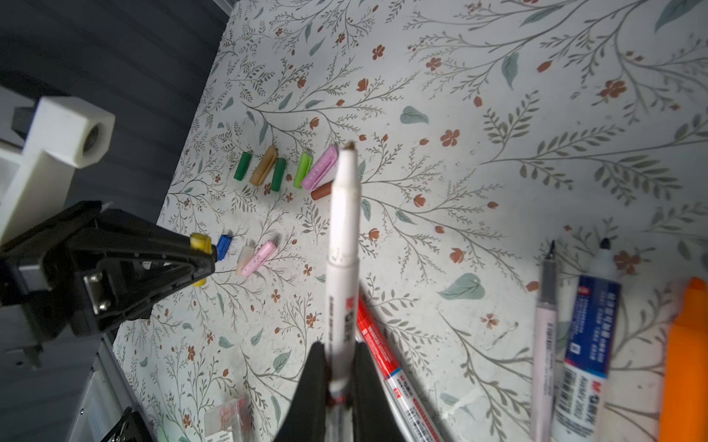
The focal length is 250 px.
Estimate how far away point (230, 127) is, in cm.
42.8
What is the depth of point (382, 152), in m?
0.263
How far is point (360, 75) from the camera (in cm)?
30.1
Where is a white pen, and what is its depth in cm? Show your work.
Pixel: (343, 258)
Opposite edges: (338, 402), (346, 145)
Span in the image = sqrt((346 - 338)**2 + (402 - 145)**2) = 257 px
Physical span ~ 6.8 cm
Depth = focal length * physical span / span in the image = 250 * 6.8 / 257 = 6.6 cm
